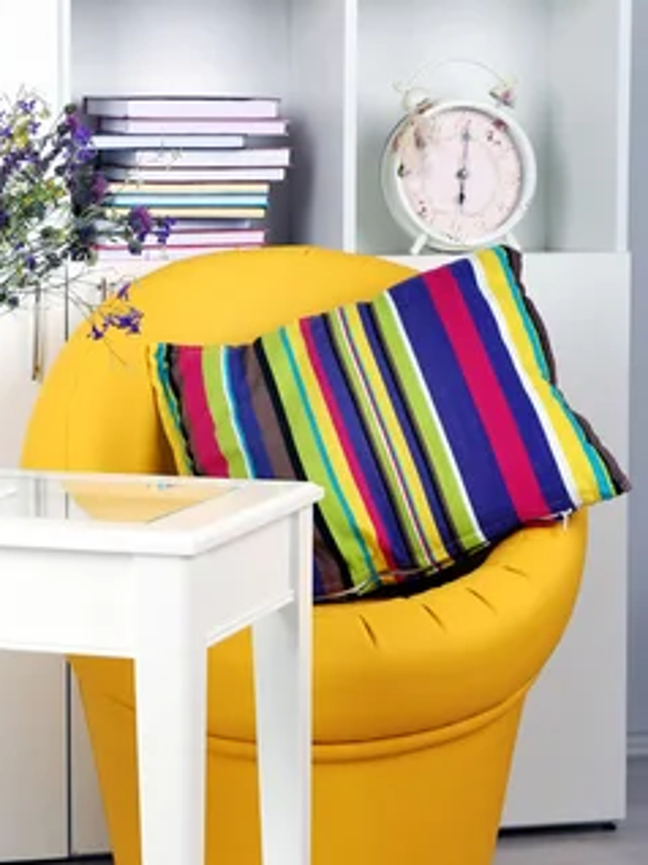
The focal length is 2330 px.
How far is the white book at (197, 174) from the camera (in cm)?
355.9
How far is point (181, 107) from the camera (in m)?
3.56
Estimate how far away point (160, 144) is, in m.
3.54
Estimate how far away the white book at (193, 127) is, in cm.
355.9
